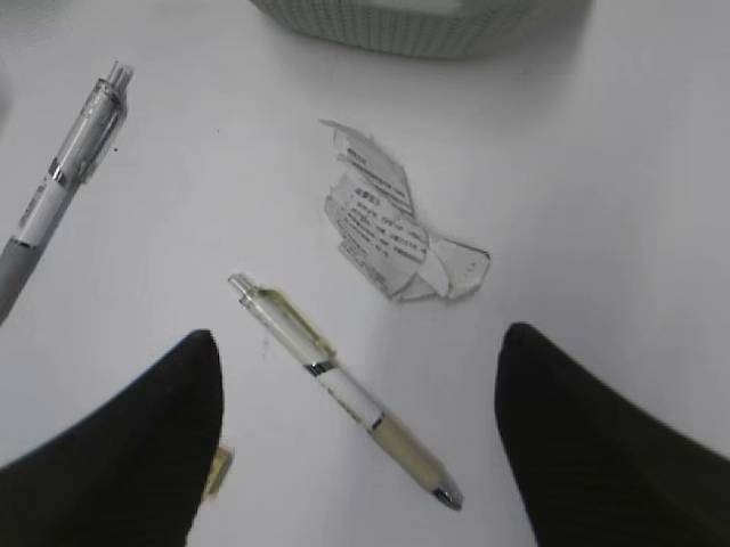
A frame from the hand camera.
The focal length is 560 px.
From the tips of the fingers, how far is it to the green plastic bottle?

I don't see the green plastic bottle anywhere in the frame.

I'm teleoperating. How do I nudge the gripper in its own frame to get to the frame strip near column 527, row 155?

I can't answer that: there isn't a frame strip in the photo.

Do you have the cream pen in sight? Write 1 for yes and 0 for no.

1

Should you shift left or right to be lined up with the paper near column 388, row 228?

Right.

